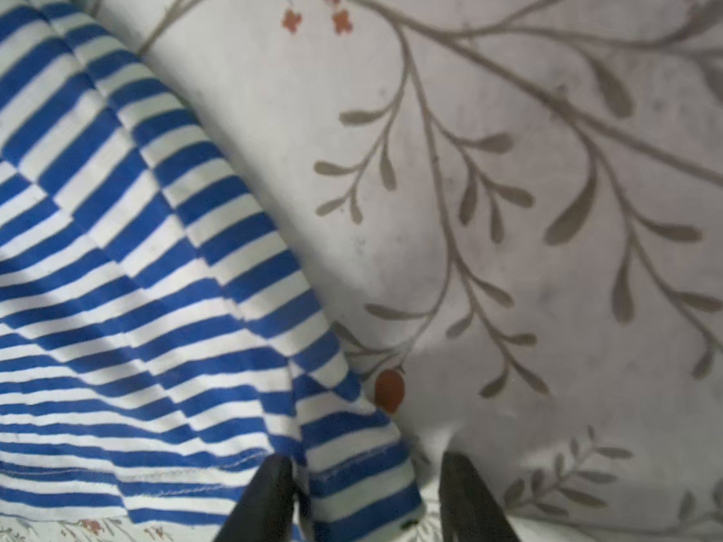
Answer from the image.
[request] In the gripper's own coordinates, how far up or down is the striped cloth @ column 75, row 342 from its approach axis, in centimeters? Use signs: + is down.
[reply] -0.5
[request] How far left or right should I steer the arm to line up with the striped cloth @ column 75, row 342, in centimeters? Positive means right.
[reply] -8.2
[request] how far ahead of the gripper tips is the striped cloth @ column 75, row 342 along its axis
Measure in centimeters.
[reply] 3.7
